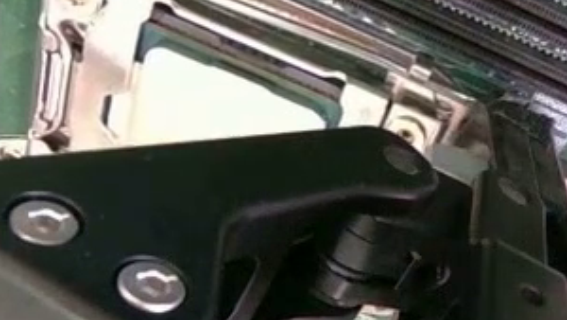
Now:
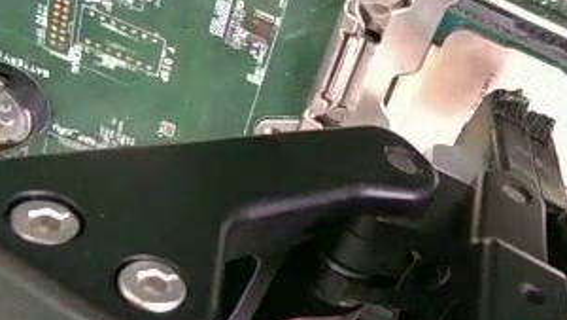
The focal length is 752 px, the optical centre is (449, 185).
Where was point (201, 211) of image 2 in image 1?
on the gripper
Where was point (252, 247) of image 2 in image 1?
on the gripper
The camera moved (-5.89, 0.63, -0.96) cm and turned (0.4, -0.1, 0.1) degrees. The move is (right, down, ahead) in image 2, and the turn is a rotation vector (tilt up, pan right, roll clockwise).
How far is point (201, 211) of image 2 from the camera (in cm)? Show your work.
Same point in image 1: it moves with the camera, so can't triangulate
Depth by eye ≈ 8.7 cm
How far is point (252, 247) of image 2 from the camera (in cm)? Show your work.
Same point in image 1: it moves with the camera, so can't triangulate
Depth by eye ≈ 9.6 cm
